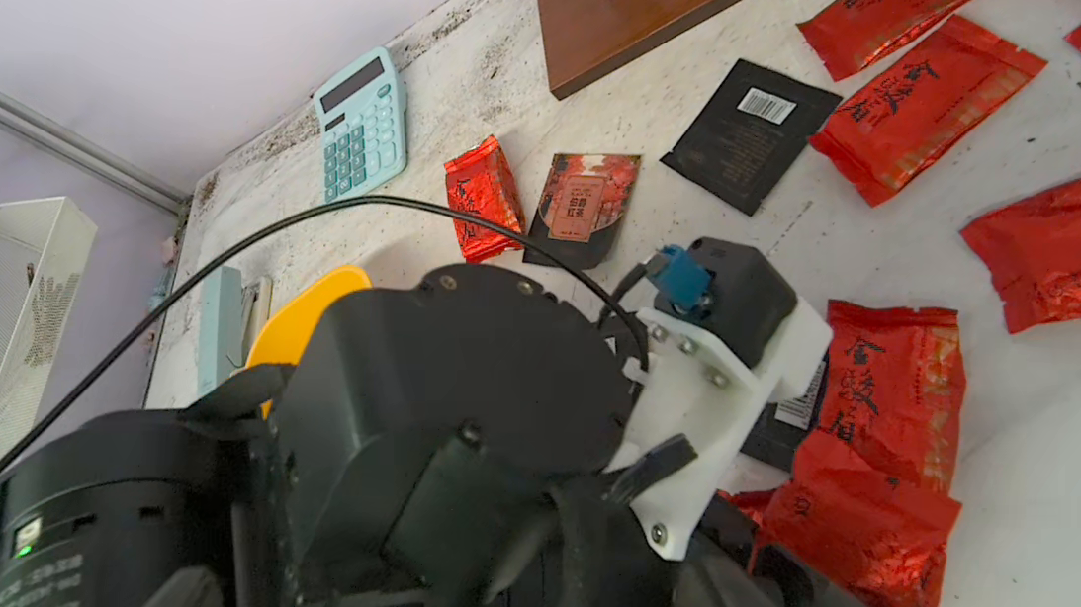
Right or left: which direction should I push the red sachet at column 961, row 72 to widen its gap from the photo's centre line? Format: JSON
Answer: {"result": "right"}
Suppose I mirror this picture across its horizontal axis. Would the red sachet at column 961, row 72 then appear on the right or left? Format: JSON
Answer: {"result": "right"}
